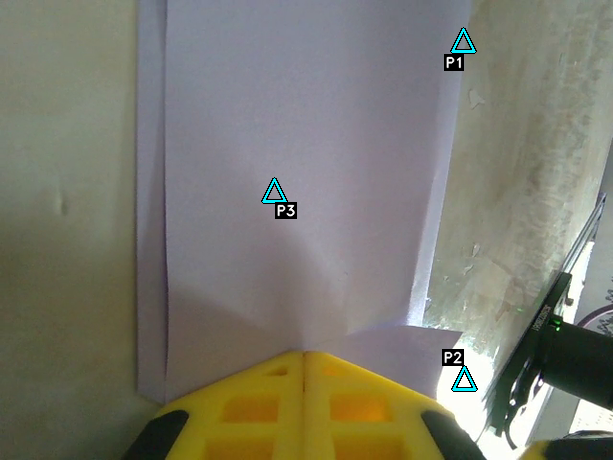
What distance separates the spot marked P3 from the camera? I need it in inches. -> 3.0 in.
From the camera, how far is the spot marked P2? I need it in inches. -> 8.6 in.
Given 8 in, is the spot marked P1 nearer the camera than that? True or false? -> True.
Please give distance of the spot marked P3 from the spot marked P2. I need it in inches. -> 7.8 in.
